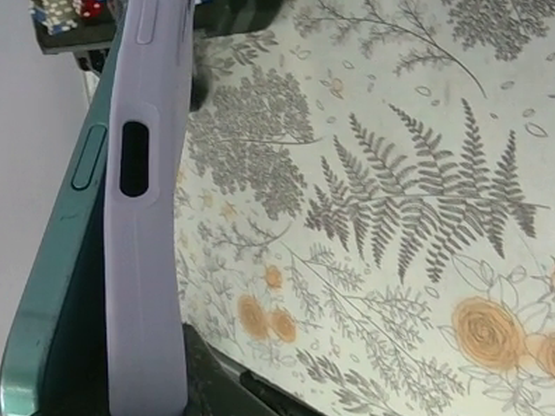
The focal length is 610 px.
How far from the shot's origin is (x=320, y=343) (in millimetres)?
443

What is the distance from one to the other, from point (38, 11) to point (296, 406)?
41.7 cm

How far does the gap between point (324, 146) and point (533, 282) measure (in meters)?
0.143

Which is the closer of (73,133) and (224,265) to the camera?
(224,265)

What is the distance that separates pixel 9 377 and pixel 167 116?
0.056 m

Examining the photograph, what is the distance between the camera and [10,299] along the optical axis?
2.385ft

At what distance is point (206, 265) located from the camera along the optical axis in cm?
54.5

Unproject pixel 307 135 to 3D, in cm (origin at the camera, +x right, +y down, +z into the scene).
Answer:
(1.7, -4.6, 40.2)

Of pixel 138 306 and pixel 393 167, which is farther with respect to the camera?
pixel 393 167

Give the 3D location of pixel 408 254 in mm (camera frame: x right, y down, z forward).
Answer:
(72, 27, 362)

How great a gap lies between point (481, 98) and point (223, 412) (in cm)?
25.3

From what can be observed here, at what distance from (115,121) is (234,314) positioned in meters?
0.428

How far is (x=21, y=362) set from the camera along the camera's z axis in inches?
3.49

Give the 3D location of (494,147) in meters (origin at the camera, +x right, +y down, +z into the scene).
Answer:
(0.098, -0.027, 0.307)

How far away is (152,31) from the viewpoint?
5.25 inches

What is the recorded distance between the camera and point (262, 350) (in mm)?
508

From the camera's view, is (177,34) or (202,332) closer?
(177,34)

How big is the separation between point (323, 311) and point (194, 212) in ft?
0.542

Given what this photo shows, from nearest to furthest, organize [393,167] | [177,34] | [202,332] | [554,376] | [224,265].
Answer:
[177,34]
[554,376]
[393,167]
[224,265]
[202,332]

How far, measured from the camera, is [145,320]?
0.303 feet

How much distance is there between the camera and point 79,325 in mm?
101

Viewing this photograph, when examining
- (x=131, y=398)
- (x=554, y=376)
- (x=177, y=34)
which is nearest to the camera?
(x=131, y=398)

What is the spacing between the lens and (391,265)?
0.373 metres
